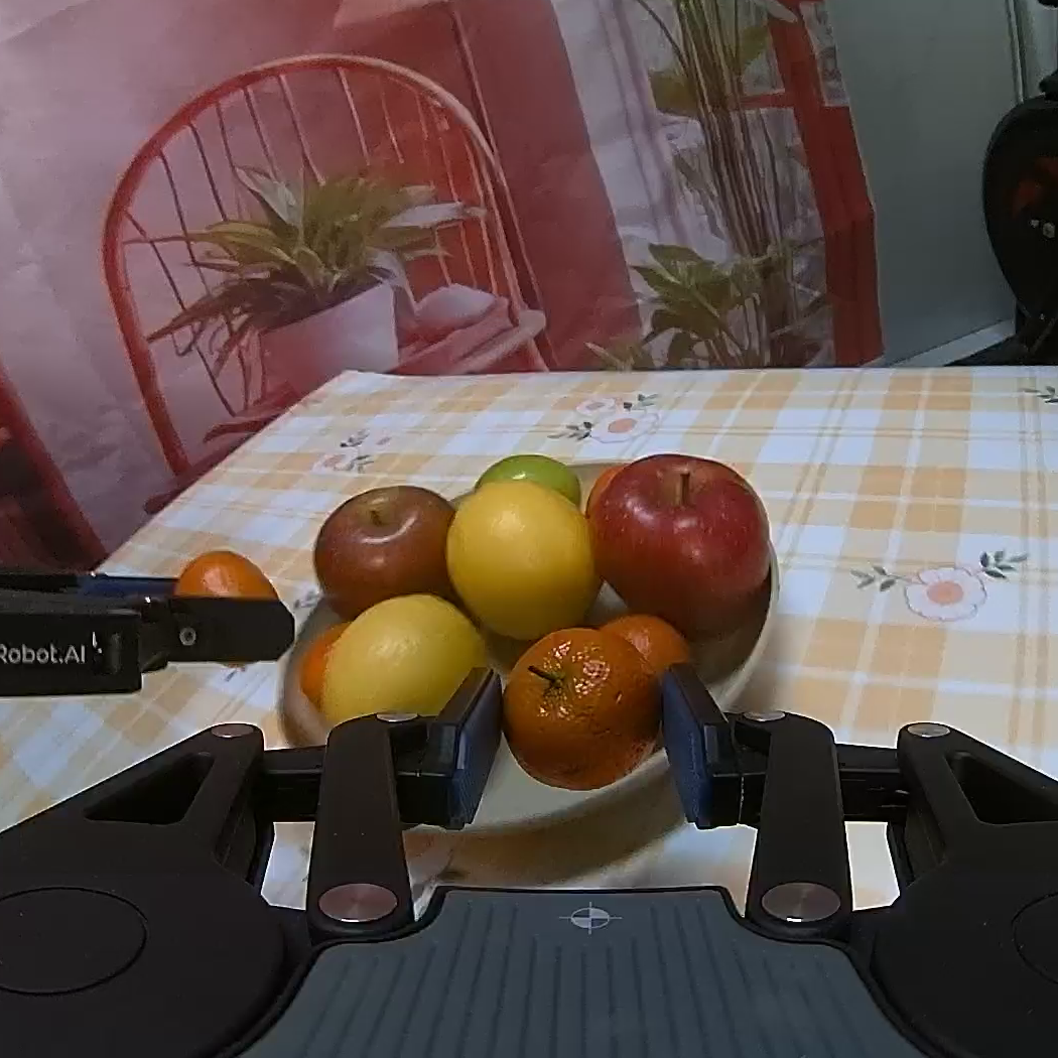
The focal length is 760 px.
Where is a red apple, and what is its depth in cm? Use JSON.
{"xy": [679, 531], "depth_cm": 24.0}
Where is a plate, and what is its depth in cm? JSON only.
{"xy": [736, 663], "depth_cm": 23.6}
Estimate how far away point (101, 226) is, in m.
0.553
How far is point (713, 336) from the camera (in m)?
0.893
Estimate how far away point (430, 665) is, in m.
0.229
